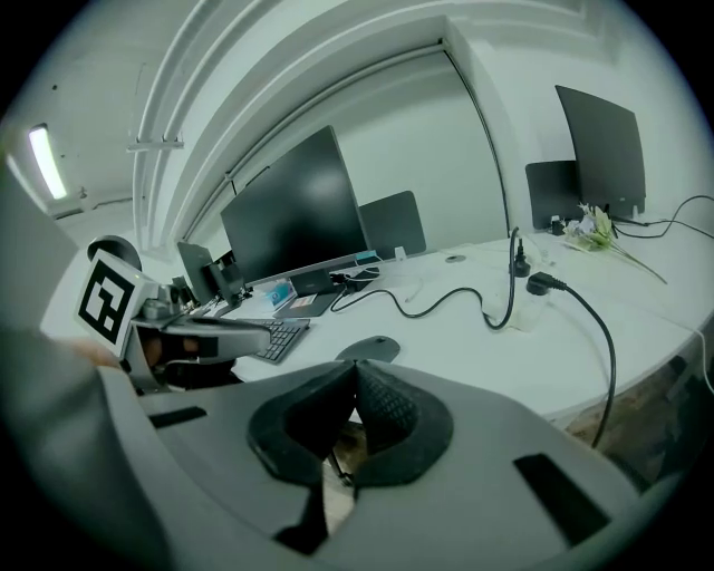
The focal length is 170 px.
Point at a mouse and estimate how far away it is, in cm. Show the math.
Position in the image: (369, 348)
Edges: (347, 347), (400, 349)
Apparent span = sqrt((400 - 347)**2 + (349 - 347)**2) = 53 px
Physical span ~ 8.6 cm
Depth = focal length * physical span / apparent span = 170 * 8.6 / 53 = 27.6 cm
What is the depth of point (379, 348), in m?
0.248
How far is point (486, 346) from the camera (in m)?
0.186
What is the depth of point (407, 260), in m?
0.641
